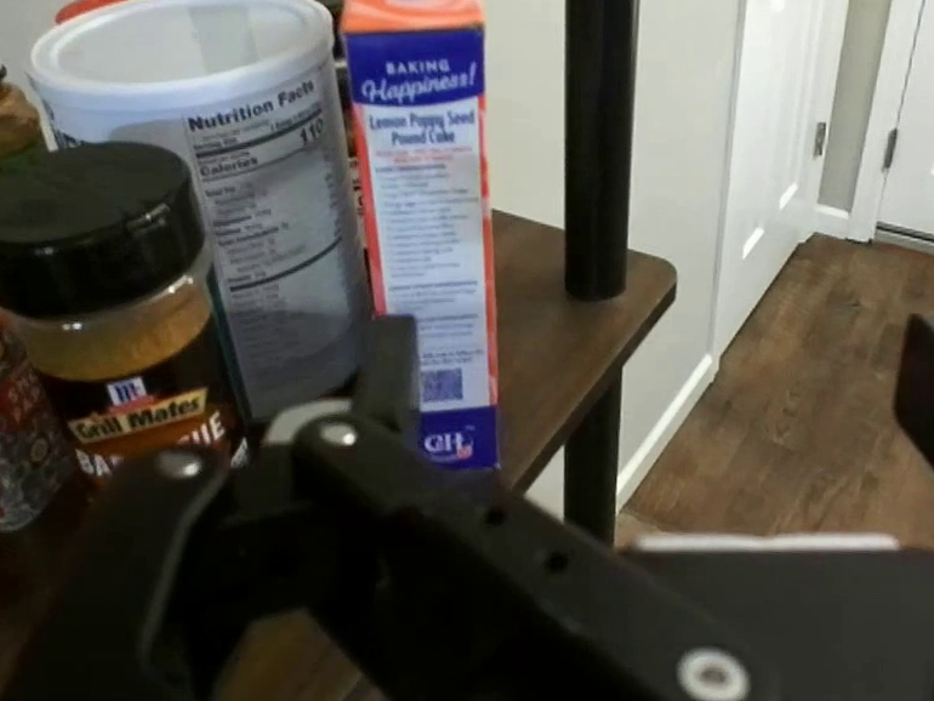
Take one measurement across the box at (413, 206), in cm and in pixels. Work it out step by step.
True size ≈ 3.6 cm
Endpoints: (365, 208), (488, 203)
Size in the image = √((488 - 365)² + (208 - 203)²) = 123 px
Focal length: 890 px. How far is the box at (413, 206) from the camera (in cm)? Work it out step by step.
Distance = focal length × true size / size in the image = 890 × 3.6 / 123 = 26.0 cm
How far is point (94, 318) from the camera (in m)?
0.214
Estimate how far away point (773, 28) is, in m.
1.736
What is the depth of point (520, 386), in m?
0.369
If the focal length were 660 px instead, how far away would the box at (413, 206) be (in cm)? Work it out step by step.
Distance = focal length × true size / size in the image = 660 × 3.6 / 123 = 19.3 cm
